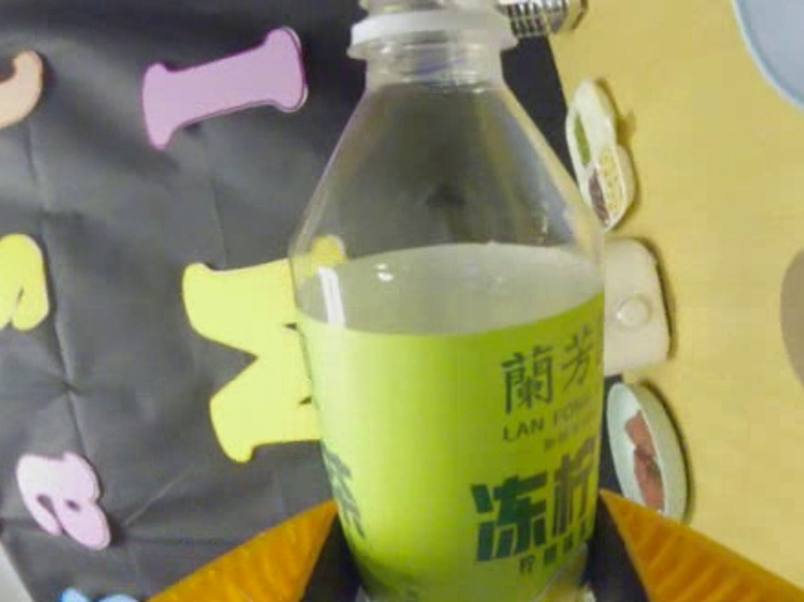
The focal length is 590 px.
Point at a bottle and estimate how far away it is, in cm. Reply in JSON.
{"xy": [445, 251], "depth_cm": 9.5}
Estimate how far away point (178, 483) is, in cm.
82.3
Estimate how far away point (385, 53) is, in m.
0.105
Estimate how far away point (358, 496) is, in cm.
10.7
